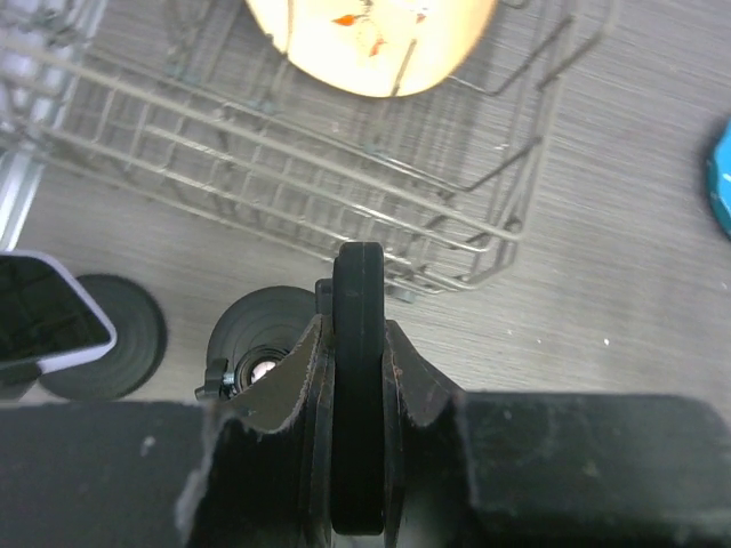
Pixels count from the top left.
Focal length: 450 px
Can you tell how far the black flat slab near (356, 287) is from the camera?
~0.116 meters.

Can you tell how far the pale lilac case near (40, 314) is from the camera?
~0.228 meters.

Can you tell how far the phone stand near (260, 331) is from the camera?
~0.331 meters.

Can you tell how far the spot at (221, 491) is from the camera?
~0.035 meters.

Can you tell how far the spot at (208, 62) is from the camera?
~0.433 meters.

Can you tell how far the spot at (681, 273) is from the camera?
~0.507 meters.

